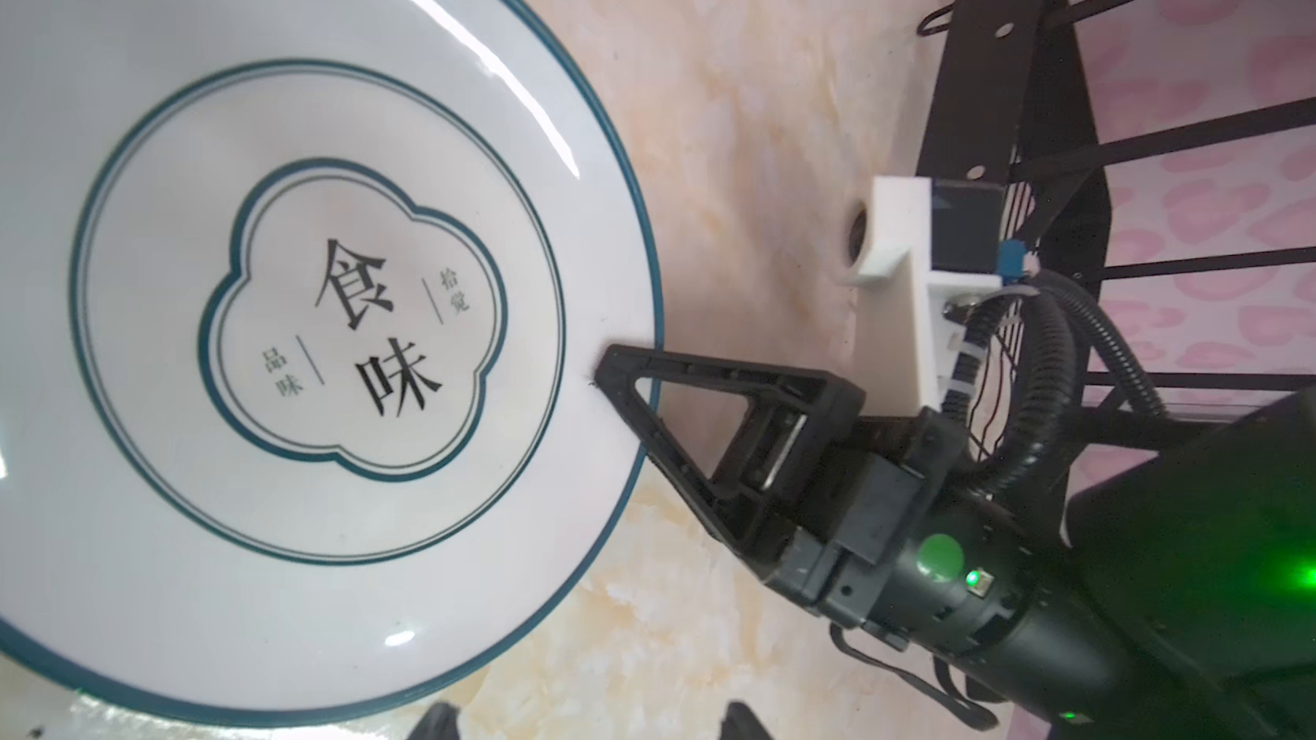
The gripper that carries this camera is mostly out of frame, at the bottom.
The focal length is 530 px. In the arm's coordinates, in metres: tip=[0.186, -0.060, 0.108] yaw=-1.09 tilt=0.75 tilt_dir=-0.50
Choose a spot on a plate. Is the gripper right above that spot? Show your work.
Plate: pixel (12, 288)
Going straight down, the gripper lands at: (404, 591)
Error right in the image: about -0.077 m
Error up in the image: about 0.076 m
Image right, in the arm's axes = (cos(yaw), sin(yaw)) = (cos(-1.09), sin(-1.09)) = (0.462, -0.887)
Image up, in the arm's axes = (-sin(yaw), cos(yaw)) = (0.887, 0.462)
Move = error right * image right + error up * image up = -0.077 * (0.462, -0.887) + 0.076 * (0.887, 0.462) = (0.032, 0.103) m
Goal = tip + move = (0.186, -0.060) + (0.032, 0.103) = (0.218, 0.043) m
Length of the move = sqrt(0.032^2 + 0.103^2) = 0.108 m
Lined up (within 0.02 m)? 0.108 >= 0.02, so no
